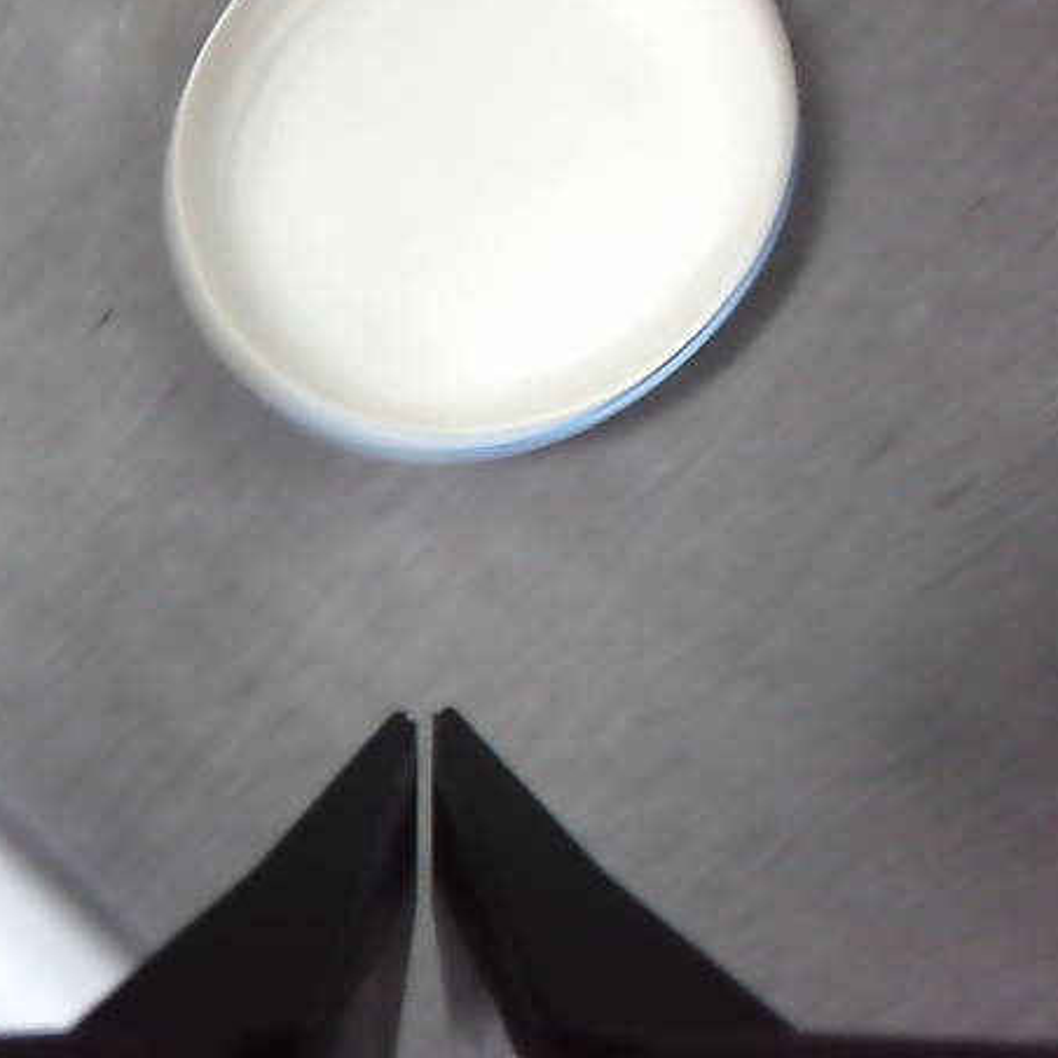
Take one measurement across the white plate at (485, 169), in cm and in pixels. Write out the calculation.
Actual span ≈ 20.7 cm
Opposite edges: (165, 197), (789, 197)
Span in pixels = 789 - 165 = 624 px
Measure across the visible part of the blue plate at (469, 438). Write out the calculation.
Actual span ≈ 20.7 cm
Opposite edges: (165, 198), (789, 198)
Span in pixels = 789 - 165 = 624 px
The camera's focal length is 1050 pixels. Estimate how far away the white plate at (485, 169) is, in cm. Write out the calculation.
Distance = focal length · actual span / span in pixels = 1050 · 20.7 / 624 = 34.8 cm
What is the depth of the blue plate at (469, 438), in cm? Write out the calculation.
Distance = focal length · actual span / span in pixels = 1050 · 20.7 / 624 = 34.8 cm
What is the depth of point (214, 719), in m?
0.346
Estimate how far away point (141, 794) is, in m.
0.345
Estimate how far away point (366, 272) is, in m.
0.369
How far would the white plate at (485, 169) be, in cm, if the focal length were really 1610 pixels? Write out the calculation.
Distance = focal length · actual span / span in pixels = 1610 · 20.7 / 624 = 53.4 cm
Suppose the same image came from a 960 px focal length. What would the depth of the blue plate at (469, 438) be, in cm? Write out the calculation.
Distance = focal length · actual span / span in pixels = 960 · 20.7 / 624 = 31.8 cm
